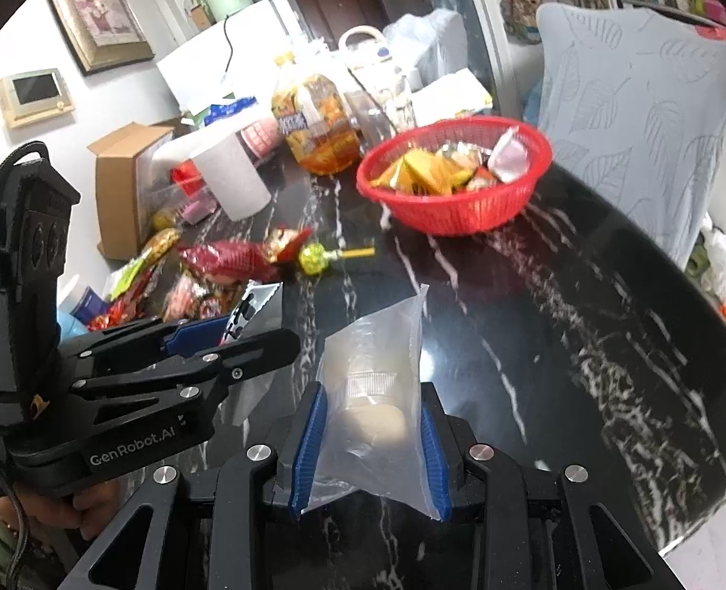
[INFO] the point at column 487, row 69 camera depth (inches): 61.3
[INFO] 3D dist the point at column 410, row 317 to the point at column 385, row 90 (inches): 12.9
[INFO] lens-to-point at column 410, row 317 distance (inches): 4.9
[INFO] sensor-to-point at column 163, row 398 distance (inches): 3.3
